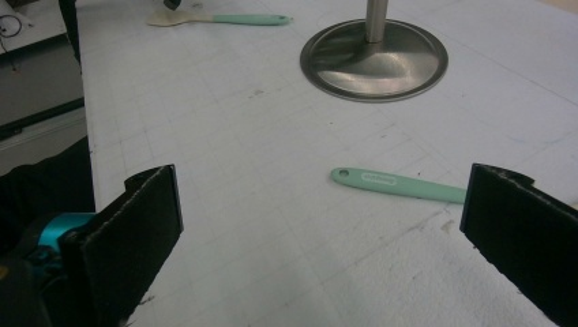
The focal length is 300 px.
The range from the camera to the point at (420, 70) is 278 mm.
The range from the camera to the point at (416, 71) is 277 mm.
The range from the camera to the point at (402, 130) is 242 mm.
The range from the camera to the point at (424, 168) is 217 mm.
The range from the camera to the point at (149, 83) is 322 mm.
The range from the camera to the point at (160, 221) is 79 mm.
